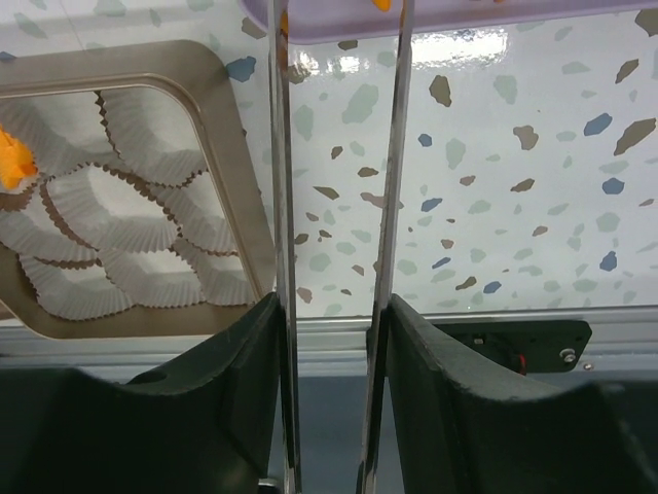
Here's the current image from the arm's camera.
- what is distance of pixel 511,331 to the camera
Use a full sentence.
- Pixel 511,331 lies at roughly 36 centimetres from the camera.
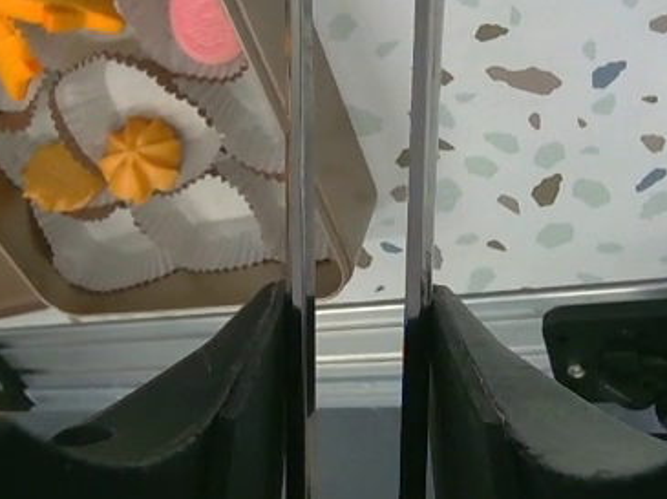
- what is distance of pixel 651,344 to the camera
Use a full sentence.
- Pixel 651,344 lies at roughly 37 centimetres from the camera.
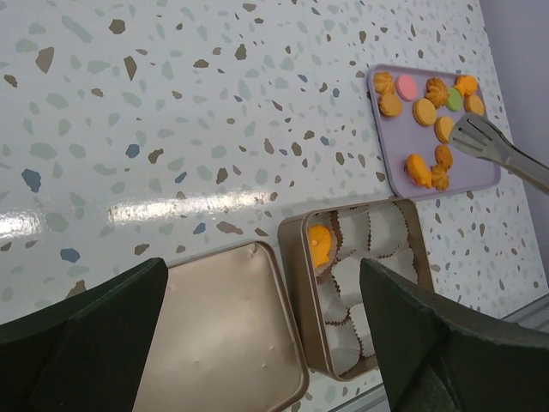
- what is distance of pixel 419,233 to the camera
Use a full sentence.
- Pixel 419,233 lies at roughly 44 centimetres from the camera.
